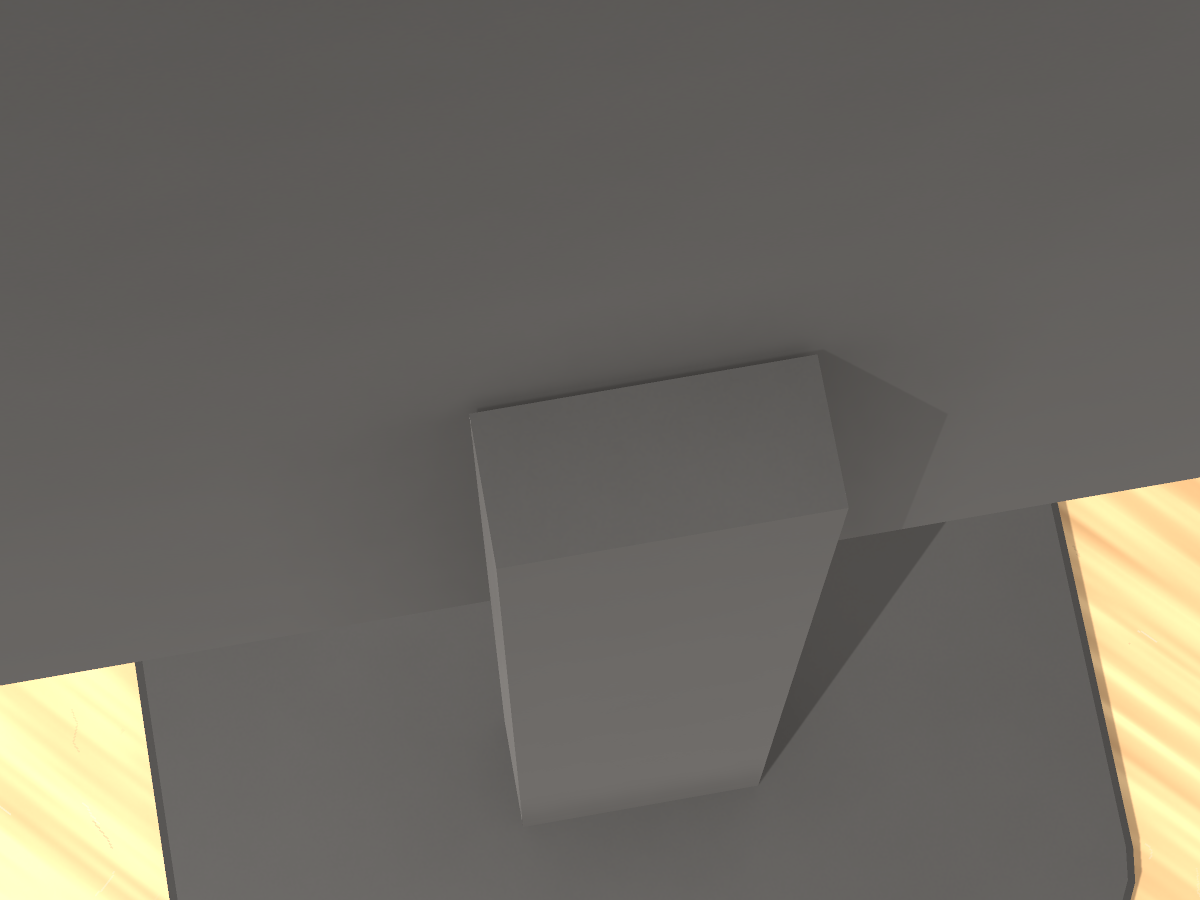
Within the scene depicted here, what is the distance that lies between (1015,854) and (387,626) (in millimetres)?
154

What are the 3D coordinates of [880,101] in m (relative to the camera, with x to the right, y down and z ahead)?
(0.035, -0.044, 0.427)

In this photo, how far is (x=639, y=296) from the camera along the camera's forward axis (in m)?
0.489

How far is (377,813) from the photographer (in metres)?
0.783

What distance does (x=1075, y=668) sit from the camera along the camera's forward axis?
2.601 ft

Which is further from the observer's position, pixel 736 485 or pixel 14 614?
pixel 14 614

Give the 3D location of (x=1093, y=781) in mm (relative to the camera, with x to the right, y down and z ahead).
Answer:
(114, 76, 786)

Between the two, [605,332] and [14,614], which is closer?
[605,332]

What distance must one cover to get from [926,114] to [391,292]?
80 mm

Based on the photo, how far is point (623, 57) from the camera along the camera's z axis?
39.6 centimetres

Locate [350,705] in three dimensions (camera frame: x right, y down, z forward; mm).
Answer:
(-58, 59, 789)

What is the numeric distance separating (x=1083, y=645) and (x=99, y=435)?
34.6 centimetres

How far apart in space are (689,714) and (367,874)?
13.2cm

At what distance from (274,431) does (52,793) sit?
29.4 cm

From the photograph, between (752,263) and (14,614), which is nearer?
(752,263)

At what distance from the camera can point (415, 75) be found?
390 millimetres

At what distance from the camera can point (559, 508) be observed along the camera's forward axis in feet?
1.719

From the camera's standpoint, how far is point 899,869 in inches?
30.73

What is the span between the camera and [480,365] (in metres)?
0.508

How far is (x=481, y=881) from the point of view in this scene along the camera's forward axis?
77.9 cm

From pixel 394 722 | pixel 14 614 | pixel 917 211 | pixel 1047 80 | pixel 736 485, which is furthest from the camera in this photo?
pixel 394 722

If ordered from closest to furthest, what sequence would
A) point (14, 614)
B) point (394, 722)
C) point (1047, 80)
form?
1. point (1047, 80)
2. point (14, 614)
3. point (394, 722)

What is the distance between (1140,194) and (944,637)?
320 mm
